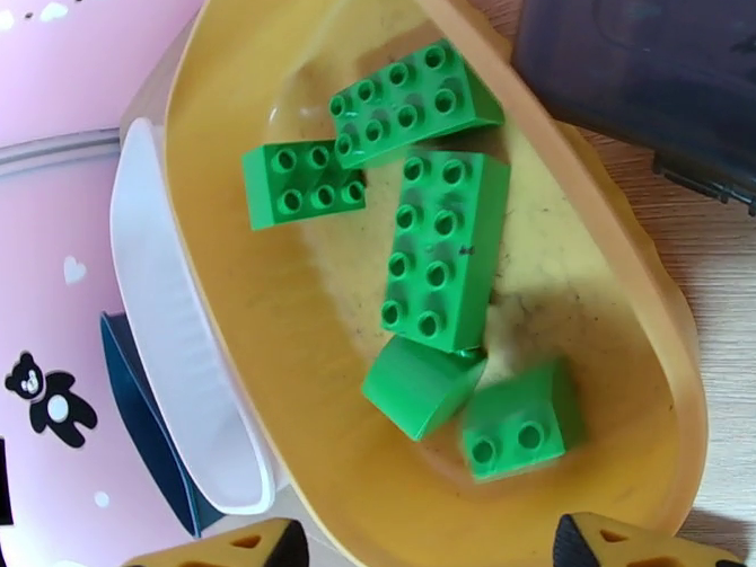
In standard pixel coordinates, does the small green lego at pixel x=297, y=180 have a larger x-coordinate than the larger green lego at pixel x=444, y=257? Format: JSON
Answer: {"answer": "no"}
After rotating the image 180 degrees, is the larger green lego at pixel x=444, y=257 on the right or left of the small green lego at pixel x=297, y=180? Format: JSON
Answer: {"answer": "left"}
